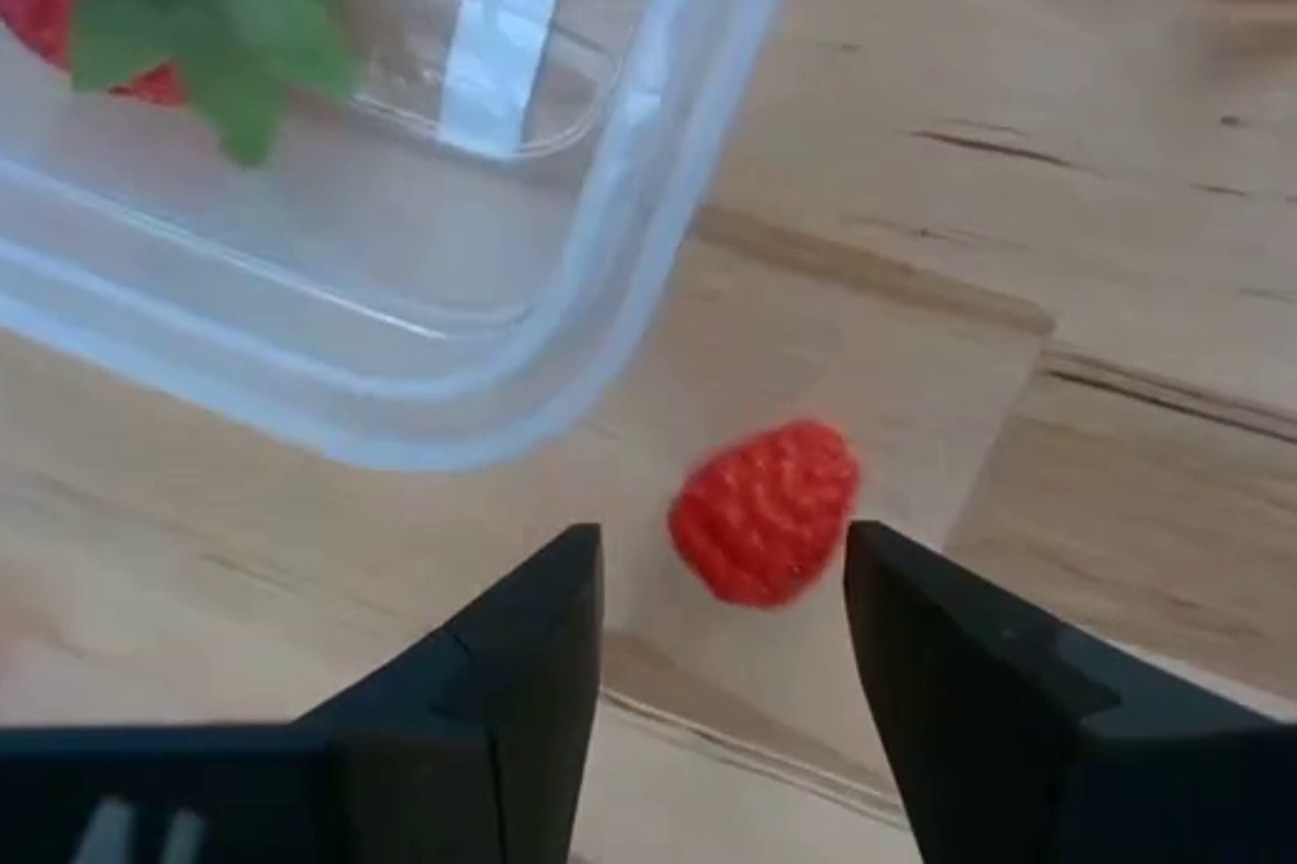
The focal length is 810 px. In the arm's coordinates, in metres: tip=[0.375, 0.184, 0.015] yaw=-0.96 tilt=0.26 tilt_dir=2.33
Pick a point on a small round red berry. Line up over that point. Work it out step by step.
Small round red berry: pixel (767, 509)
Going straight down, the gripper lands at: (752, 506)
Error right in the picture ≈ 0.002 m
Error up in the picture ≈ 0.000 m
Picture right, in the arm's axes = (cos(yaw), sin(yaw)) = (cos(-0.96), sin(-0.96)) = (0.574, -0.819)
Picture up, in the arm's axes = (-sin(yaw), cos(yaw)) = (0.819, 0.574)
Move = error right * picture right + error up * picture up = 0.002 * (0.574, -0.819) + 0.000 * (0.819, 0.574) = (0.001, -0.002) m
New position = tip + move = (0.375, 0.184) + (0.001, -0.002) = (0.376, 0.182) m
Distance to move = sqrt(0.001^2 + (-0.002)^2) = 0.002 m
Lined up already (within 0.02 m)? 0.002 < 0.02, so yes
